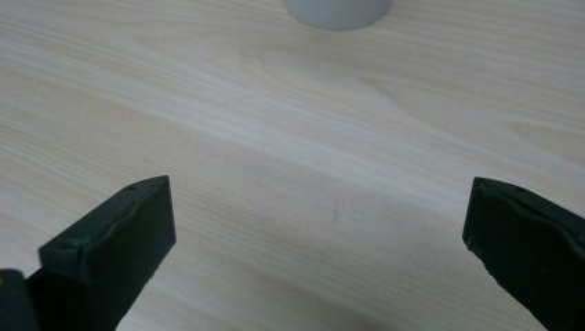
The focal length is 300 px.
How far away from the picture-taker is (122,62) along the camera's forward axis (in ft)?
0.677

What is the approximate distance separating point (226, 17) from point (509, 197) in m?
0.216

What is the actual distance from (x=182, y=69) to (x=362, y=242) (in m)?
0.157

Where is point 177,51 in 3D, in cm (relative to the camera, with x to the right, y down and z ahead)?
(-8.0, -7.9, 20.8)

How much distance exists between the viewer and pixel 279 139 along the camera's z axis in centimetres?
17.1

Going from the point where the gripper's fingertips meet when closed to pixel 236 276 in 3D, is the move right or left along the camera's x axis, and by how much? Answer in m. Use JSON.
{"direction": "left", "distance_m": 0.034}

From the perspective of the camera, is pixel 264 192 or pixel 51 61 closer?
pixel 264 192

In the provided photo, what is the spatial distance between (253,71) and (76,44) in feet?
0.446

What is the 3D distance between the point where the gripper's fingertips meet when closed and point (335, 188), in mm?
46

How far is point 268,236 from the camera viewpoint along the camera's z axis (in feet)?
0.480

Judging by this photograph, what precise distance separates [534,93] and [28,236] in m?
0.292

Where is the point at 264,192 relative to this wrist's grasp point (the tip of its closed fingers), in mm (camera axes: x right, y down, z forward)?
(-23, 8, 45)

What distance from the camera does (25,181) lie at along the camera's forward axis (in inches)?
6.59

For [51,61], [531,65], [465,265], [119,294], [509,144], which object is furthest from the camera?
[51,61]

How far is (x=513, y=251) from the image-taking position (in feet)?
0.230

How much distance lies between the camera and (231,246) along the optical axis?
14.5 cm

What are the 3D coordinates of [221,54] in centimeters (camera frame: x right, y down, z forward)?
(-4.8, -7.6, 20.4)

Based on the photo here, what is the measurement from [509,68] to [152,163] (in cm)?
22.4

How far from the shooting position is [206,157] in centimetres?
16.8

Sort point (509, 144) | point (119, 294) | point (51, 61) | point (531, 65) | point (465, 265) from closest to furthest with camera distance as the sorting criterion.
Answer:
point (119, 294) → point (465, 265) → point (509, 144) → point (531, 65) → point (51, 61)

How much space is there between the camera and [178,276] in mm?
140

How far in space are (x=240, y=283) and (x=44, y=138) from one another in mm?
151

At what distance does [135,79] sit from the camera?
0.651 ft

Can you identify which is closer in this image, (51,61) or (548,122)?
(548,122)

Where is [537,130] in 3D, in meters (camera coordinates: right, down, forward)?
(0.136, -0.019, 0.165)

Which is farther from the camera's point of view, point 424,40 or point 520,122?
point 424,40

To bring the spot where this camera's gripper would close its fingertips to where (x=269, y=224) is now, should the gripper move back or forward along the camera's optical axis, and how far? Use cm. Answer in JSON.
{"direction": "forward", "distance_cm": 3.7}
